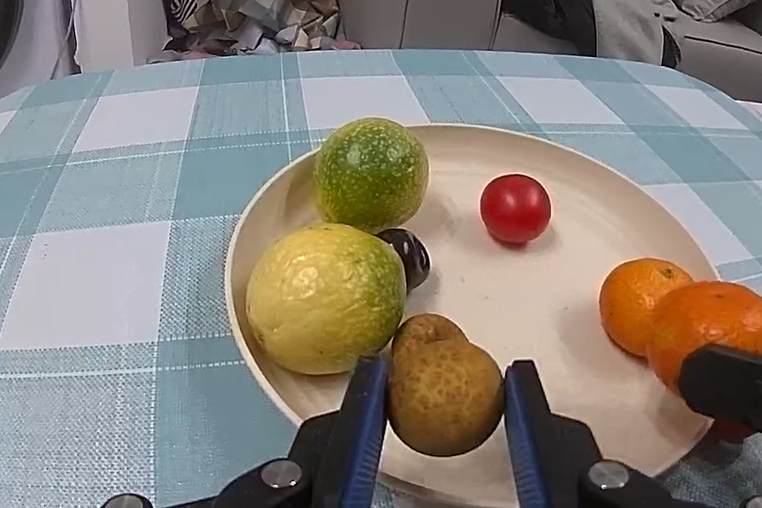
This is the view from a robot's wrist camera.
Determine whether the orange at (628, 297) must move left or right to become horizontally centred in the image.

left

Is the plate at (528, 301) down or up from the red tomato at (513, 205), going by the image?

down

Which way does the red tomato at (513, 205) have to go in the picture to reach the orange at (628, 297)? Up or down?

down

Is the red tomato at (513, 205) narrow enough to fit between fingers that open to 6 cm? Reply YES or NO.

YES.

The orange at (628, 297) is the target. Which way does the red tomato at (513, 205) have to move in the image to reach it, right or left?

right

